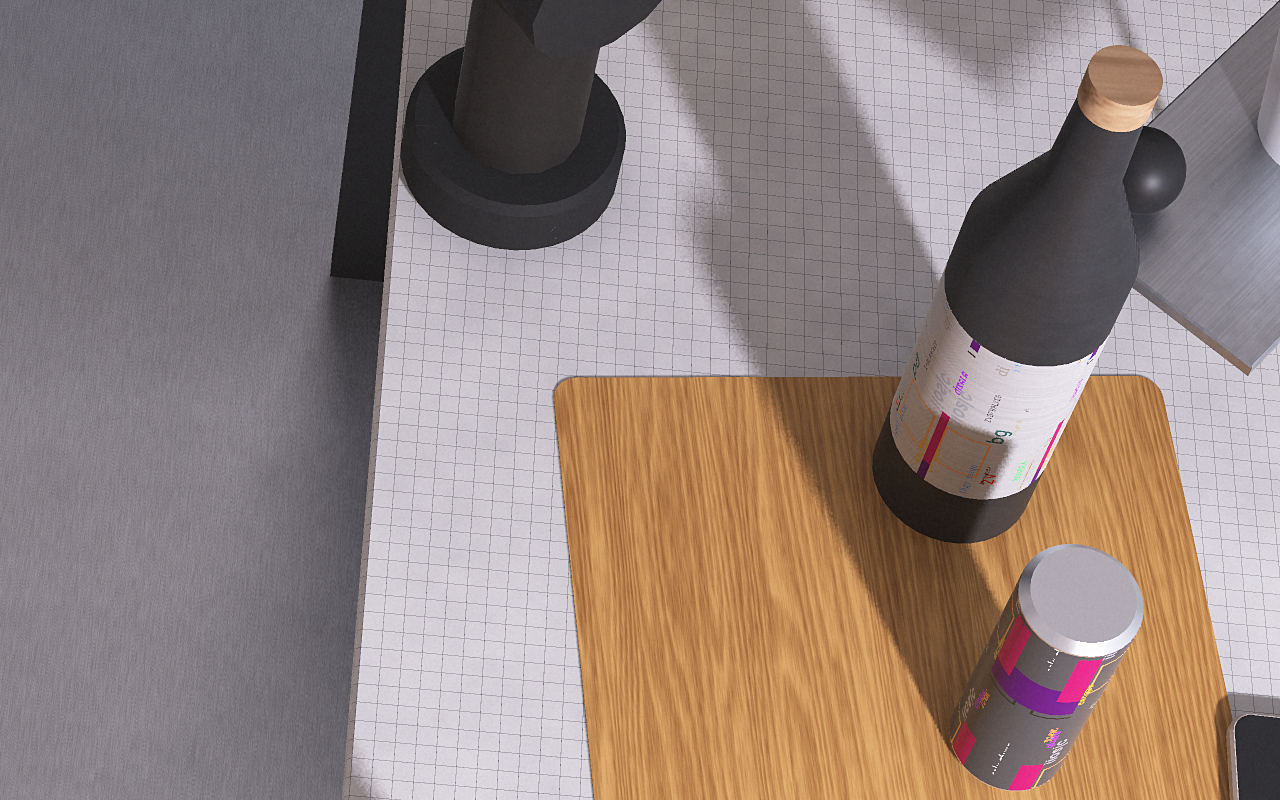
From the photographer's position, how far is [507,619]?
4.826ft

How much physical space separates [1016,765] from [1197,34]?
46.5cm

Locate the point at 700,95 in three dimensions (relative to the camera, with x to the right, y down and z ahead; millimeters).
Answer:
(30, -151, 1647)

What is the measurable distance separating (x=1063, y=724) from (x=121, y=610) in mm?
1226

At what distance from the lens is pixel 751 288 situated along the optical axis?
62.52 inches

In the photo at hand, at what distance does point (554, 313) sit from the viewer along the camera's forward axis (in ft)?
5.129

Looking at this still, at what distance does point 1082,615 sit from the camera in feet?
4.453

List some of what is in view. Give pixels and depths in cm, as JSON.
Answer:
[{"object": "bottle", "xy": [1019, 318], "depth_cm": 137.7}]

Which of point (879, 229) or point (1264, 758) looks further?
point (879, 229)

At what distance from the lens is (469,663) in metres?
1.456

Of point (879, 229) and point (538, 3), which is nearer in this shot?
point (538, 3)

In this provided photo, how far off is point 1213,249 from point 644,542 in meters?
0.289

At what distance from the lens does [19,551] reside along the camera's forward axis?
2504 mm

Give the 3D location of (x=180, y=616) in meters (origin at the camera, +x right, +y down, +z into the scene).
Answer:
(-0.346, 0.163, 2.495)

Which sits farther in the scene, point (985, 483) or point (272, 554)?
point (272, 554)

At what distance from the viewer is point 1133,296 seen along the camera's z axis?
1620mm

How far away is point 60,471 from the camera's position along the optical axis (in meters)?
2.546

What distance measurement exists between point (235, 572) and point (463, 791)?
3.688 feet
